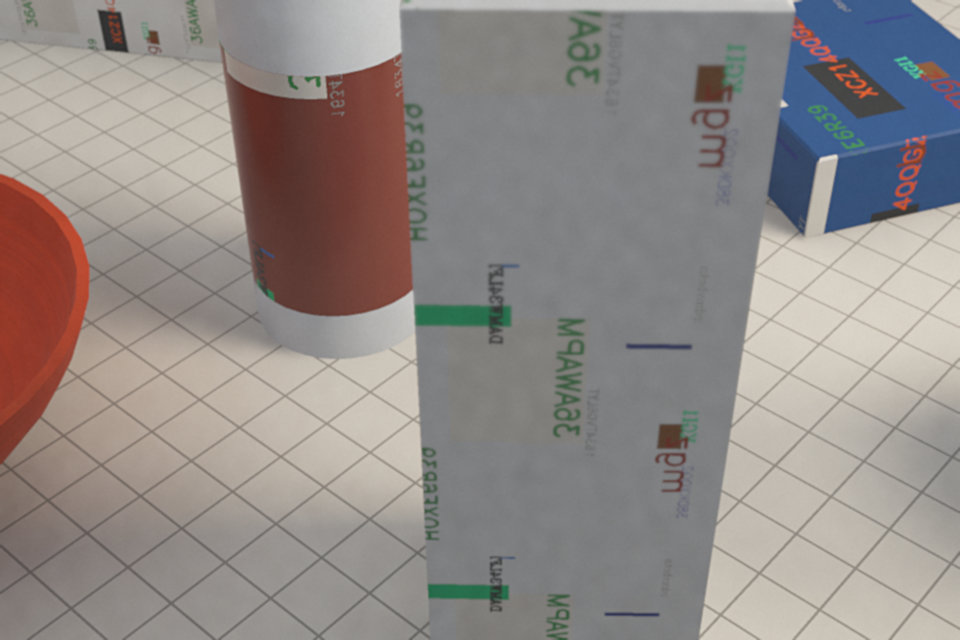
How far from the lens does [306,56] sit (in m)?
0.312

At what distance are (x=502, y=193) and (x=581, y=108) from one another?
15 mm

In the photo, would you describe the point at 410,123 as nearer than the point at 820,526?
Yes

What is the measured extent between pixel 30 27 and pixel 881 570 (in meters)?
0.355

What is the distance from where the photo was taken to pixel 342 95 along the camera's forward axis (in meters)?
0.320

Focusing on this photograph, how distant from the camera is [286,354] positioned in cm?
37.3

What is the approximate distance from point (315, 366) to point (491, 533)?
0.576 feet

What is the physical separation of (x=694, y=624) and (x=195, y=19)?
1.109 feet

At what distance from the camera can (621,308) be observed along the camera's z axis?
172 mm

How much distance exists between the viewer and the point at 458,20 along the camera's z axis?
0.148 m

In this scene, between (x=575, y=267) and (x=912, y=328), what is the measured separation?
0.236 m

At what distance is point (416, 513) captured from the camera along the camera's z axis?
0.328 metres

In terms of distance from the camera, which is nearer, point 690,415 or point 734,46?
point 734,46

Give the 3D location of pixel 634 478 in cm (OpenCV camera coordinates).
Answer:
(2.2, 2.2, 19.2)

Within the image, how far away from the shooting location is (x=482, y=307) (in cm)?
17.3

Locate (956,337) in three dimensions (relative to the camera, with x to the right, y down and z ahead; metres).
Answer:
(0.130, 0.005, 0.376)

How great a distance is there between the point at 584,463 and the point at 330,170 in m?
0.160

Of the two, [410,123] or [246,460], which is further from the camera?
[246,460]

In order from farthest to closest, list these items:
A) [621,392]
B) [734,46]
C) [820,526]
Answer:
[820,526]
[621,392]
[734,46]

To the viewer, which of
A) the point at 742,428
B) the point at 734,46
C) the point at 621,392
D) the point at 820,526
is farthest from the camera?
the point at 742,428

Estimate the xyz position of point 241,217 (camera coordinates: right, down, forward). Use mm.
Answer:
(-73, -31, 421)

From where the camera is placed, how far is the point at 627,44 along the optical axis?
0.488ft

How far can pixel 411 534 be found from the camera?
1.061ft
